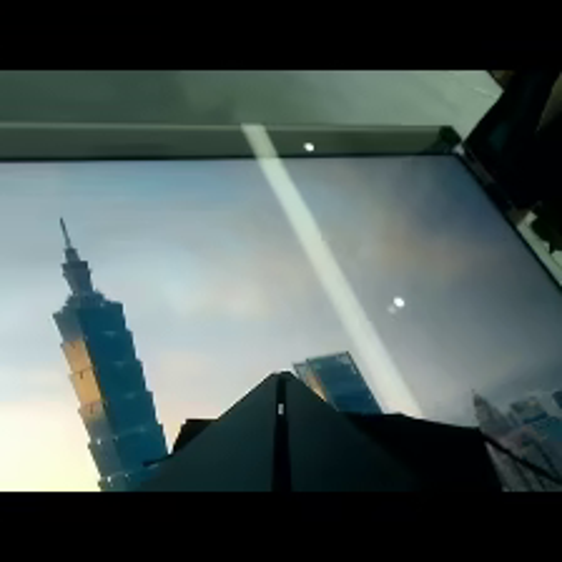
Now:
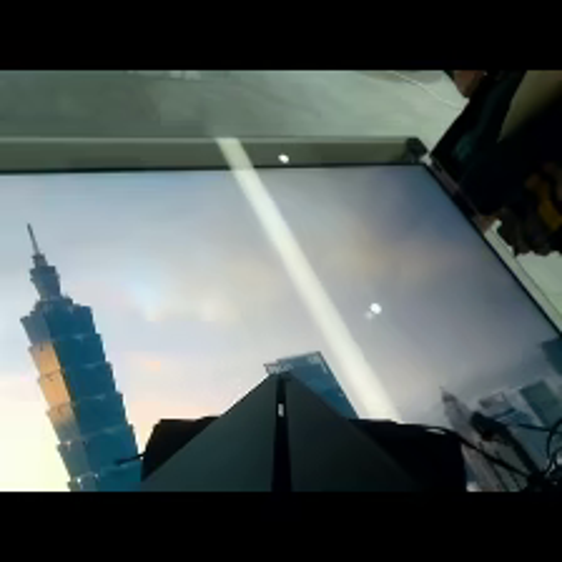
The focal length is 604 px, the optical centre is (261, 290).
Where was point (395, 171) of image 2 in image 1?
[426, 162]
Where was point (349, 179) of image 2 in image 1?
[380, 170]
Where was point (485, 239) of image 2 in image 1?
[518, 233]
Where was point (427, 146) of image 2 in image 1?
[461, 136]
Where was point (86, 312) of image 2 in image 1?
[116, 307]
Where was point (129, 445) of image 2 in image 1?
[159, 445]
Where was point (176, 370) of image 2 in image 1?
[206, 368]
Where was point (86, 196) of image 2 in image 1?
[115, 189]
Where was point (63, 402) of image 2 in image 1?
[94, 400]
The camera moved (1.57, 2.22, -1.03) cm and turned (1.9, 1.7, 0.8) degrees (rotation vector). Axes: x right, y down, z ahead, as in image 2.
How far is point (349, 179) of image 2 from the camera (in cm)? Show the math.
Same point in image 1: (380, 170)
Lens distortion: small
With the camera's turn undone = (380, 170) rotated by (-1.9, -1.7, -0.8) degrees = (359, 190)
Shift in y = 190 - 179 = 11 px
Pixels from centre = 190 - 290 = -100 px
Depth = (focal length * move down - pixels from centre * move ahead) / shift = (604 * 2.22 - (-100) * (-1.03)) / 11 = (1340.88 - 103) / 11 = 1237.88 / 11 = 112.5 cm
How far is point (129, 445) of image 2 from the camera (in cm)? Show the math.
Same point in image 1: (159, 445)
Lens distortion: small
With the camera's turn undone = (159, 445) rotated by (-1.9, -1.7, -0.8) degrees = (142, 469)
Shift in y = 469 - 445 = 24 px
Pixels from centre = 469 - 290 = 179 px
Depth = (focal length * move down - pixels from centre * move ahead) / shift = (604 * 2.22 - 179 * (-1.03)) / 24 = (1340.88 - (-184.37)) / 24 = 1525.25 / 24 = 63.6 cm
